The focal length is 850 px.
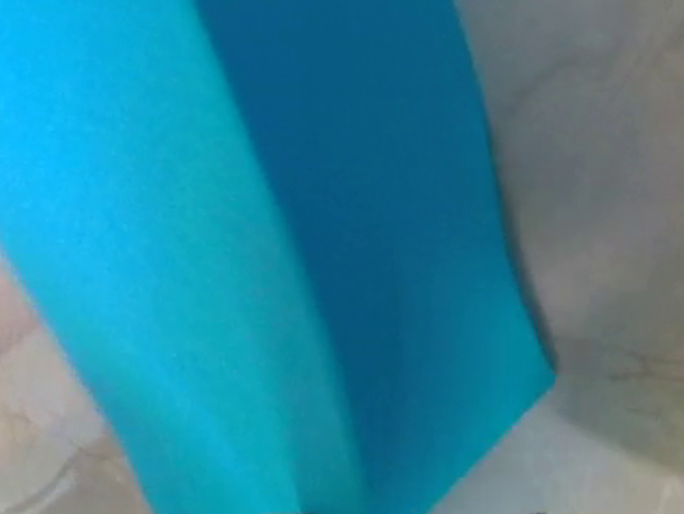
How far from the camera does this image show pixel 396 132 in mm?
82

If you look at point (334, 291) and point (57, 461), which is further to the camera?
point (57, 461)

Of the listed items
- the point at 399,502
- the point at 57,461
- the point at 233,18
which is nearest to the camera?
the point at 233,18

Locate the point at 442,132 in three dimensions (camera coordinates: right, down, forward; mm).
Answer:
(10, -12, 84)

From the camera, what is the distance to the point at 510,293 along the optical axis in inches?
3.68

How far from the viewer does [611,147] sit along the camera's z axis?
78 millimetres

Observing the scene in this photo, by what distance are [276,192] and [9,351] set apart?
0.498 ft

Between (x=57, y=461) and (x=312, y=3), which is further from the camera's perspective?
(x=57, y=461)

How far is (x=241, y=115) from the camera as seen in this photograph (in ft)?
0.26

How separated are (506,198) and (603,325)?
1.8cm

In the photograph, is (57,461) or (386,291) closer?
(386,291)

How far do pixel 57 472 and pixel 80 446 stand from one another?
0.095ft

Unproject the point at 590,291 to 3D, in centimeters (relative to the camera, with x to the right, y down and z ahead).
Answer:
(2.7, 0.4, 9.0)

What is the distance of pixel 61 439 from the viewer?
8.83 inches

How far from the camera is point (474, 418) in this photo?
3.80 inches

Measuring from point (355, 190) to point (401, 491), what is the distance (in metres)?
0.04

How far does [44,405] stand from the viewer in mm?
219

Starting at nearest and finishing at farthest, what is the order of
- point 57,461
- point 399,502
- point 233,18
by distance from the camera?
point 233,18 < point 399,502 < point 57,461

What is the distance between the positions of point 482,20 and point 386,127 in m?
0.01

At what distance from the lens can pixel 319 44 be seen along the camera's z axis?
78 mm

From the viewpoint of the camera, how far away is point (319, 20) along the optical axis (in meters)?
0.08

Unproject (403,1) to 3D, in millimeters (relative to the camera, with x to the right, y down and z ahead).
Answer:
(6, -24, 79)

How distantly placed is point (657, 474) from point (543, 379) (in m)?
0.02
